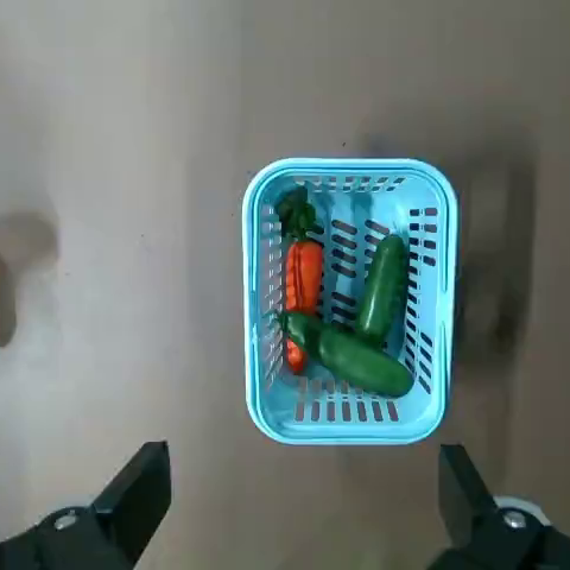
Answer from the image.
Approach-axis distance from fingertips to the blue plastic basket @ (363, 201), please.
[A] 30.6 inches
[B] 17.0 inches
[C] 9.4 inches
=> [B]
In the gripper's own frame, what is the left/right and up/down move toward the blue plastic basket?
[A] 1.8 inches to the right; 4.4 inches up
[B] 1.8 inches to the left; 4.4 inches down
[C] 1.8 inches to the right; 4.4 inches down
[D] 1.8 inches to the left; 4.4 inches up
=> [A]
